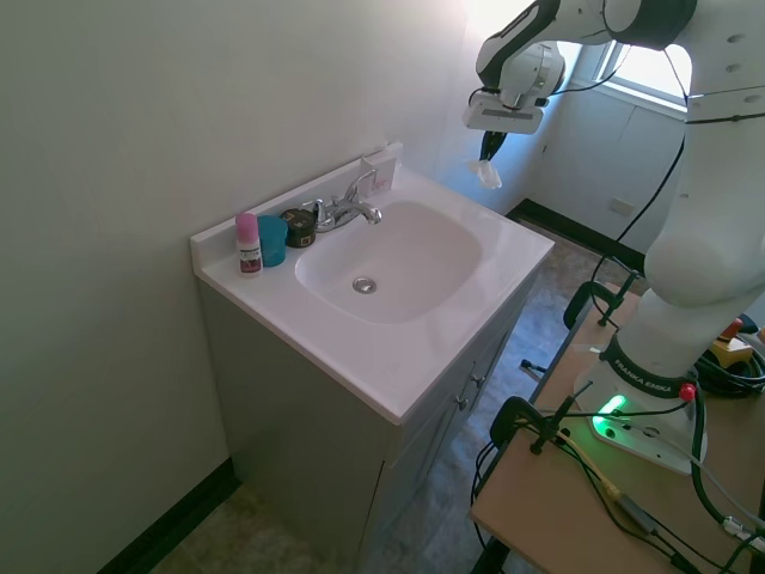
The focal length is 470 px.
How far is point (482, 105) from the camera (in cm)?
106.7
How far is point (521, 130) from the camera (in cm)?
114.5
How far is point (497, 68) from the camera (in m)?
0.902
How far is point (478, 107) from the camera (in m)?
1.067
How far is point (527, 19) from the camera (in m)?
0.801
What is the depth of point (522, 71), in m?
0.915
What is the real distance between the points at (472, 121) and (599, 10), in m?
0.407
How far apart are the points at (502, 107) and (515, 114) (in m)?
0.050
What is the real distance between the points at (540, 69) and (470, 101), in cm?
18.6
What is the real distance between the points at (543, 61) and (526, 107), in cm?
17.7
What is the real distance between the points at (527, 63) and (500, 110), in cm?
18.2
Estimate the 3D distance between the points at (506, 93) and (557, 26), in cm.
28.7
